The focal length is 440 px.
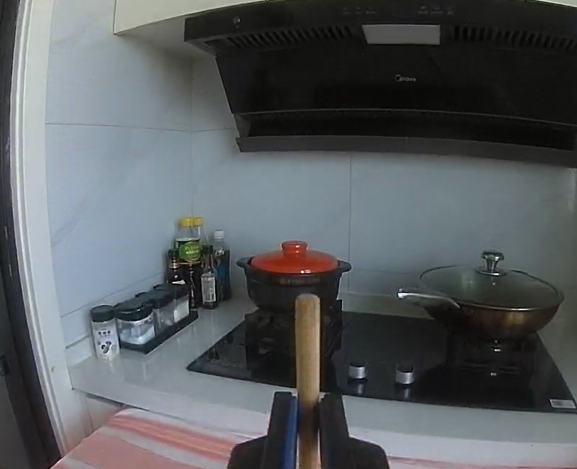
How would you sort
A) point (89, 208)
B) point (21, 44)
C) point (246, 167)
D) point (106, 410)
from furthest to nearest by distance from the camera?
point (246, 167), point (89, 208), point (106, 410), point (21, 44)

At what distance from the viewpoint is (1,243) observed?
717 millimetres

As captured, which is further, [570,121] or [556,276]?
[556,276]

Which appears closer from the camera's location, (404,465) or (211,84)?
(404,465)

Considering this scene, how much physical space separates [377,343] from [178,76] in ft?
2.954

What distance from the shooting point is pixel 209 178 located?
4.202ft

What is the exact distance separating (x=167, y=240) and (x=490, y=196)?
2.870 ft

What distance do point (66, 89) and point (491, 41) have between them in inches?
34.14

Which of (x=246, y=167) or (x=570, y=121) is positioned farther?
(x=246, y=167)

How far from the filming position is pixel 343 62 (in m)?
0.929

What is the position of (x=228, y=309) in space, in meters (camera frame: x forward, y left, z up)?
(1.179, 0.166, -0.205)

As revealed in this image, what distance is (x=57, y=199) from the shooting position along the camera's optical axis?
78.6 centimetres

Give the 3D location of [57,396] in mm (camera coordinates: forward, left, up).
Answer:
(768, 484, -321)

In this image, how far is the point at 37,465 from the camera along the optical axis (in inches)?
32.98

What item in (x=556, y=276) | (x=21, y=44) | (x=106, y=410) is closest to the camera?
(x=21, y=44)

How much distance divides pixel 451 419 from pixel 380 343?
326mm

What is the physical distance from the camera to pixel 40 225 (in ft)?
2.429

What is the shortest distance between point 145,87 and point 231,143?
1.022ft

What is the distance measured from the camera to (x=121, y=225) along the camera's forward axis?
0.992 metres

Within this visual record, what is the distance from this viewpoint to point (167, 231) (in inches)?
46.66

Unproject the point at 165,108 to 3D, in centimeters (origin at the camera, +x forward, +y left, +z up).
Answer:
(113.0, 33.6, 34.9)

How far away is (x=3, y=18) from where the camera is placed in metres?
0.648

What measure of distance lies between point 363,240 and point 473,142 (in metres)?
0.395
